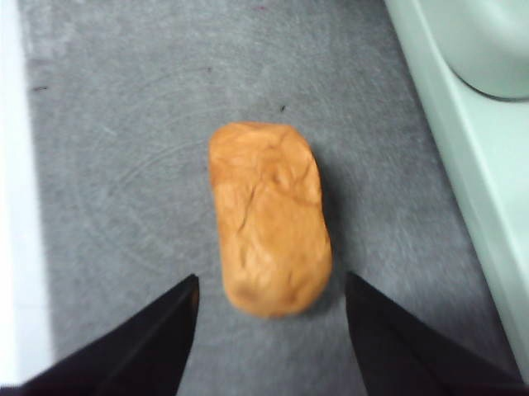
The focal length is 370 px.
the potato width across	45 millimetres
estimated depth of the potato	151 millimetres
the potato end-to-end length	86 millimetres
